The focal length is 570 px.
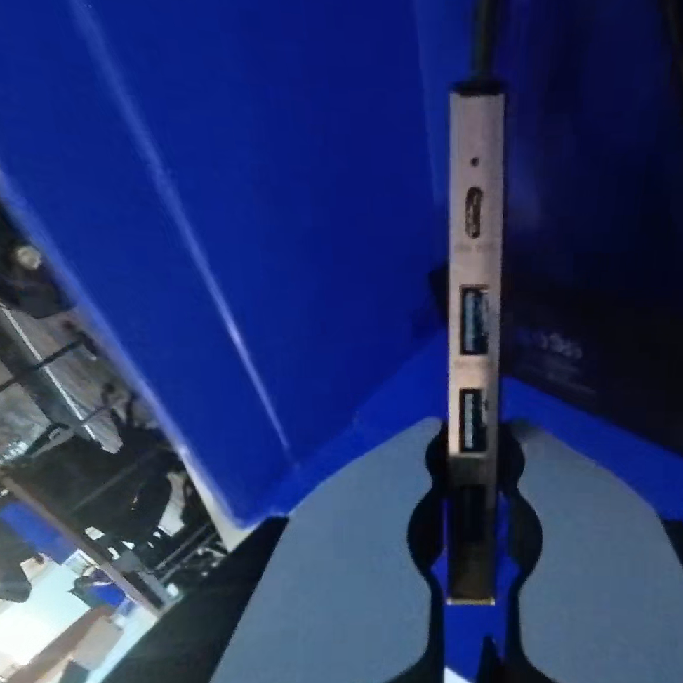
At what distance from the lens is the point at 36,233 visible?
12.3cm

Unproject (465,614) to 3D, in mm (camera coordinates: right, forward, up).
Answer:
(31, 128, -68)

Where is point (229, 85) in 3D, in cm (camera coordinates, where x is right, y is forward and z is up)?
(-1.9, 13.4, 4.8)

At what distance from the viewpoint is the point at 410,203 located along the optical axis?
0.176m

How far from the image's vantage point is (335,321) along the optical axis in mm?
172

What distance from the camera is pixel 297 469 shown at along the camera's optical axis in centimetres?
17.9

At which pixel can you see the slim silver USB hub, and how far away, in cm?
(477, 302), 10.8 cm

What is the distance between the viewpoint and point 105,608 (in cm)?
338.0

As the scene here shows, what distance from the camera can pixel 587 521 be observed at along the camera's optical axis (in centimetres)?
8.4

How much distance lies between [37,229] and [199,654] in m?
0.084

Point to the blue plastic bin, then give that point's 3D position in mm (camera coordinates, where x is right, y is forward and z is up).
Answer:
(233, 84), at (-18, 134, 48)

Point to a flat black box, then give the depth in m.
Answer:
[634, 368], 0.121 m

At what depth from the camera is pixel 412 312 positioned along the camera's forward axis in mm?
192

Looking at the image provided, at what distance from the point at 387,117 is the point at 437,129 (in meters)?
0.017

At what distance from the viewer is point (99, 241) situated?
0.421 feet
